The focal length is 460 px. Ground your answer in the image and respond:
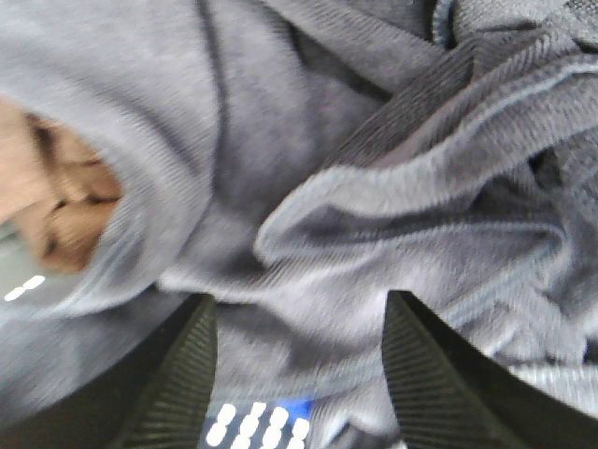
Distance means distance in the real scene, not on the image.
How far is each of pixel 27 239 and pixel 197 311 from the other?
12.8 cm

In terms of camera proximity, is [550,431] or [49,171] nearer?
[550,431]

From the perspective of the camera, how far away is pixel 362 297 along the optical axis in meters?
0.169

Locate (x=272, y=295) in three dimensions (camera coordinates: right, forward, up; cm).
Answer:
(-0.9, 17.1, -3.4)

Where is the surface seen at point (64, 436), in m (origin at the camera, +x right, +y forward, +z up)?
(-0.030, 0.061, -0.030)

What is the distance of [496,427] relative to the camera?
0.063m

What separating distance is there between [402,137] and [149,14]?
0.278ft

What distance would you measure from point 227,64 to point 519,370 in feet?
0.471

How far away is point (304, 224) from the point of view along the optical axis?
6.43 inches

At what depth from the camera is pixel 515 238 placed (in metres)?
0.160

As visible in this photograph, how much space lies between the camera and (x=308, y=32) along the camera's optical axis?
5.32 inches

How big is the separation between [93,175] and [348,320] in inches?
4.34

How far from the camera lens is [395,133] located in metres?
0.152

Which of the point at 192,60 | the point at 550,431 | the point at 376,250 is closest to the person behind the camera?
the point at 550,431

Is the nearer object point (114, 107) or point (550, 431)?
point (550, 431)

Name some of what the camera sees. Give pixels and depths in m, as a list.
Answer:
- towel (392,215): 0.159 m
- brown cloth (65,207): 0.184 m

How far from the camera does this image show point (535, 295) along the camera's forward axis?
15.9cm

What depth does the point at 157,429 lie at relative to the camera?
7.4 centimetres
